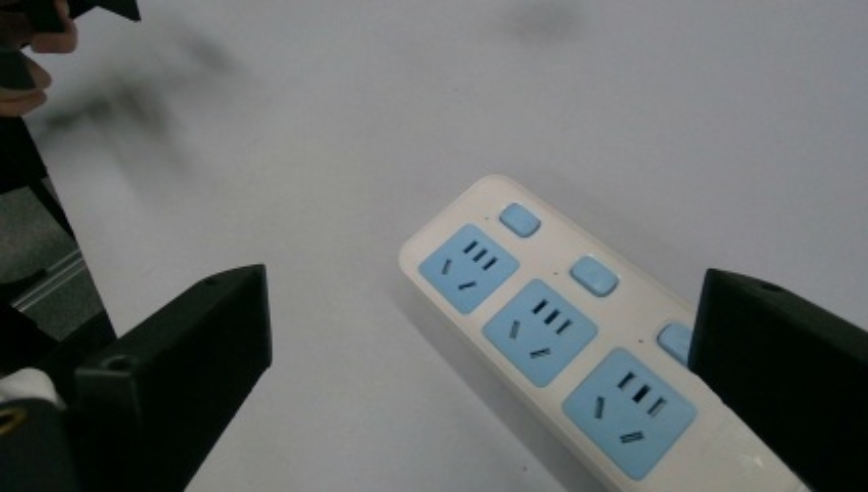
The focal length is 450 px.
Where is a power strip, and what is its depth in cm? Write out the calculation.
Location: (576, 326)
Opposite edges: (545, 423), (677, 297)
Apparent span = √((677 - 545)² + (423 - 297)²) = 182 px
Physical span ≈ 7.1 cm
Depth = focal length · physical span / apparent span = 450 · 7.1 / 182 = 17.6 cm
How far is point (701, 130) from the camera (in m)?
0.242
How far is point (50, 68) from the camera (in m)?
0.440
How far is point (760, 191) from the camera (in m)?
0.217
